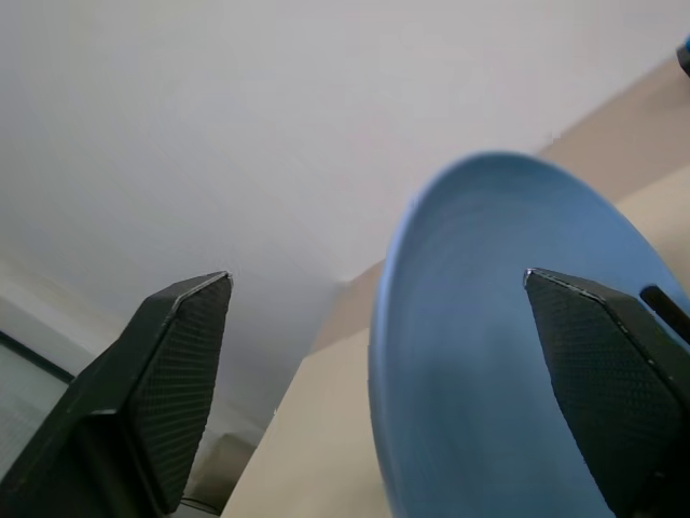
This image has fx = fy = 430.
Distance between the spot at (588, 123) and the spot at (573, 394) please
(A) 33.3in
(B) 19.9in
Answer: (B)
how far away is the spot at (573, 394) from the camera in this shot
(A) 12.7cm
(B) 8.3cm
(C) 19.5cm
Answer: (B)
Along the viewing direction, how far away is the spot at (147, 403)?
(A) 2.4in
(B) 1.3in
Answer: (A)
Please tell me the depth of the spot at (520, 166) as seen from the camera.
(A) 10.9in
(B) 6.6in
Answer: (B)
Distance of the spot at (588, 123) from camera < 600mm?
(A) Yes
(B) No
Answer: (A)
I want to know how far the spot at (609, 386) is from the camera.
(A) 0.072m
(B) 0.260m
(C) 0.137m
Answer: (A)
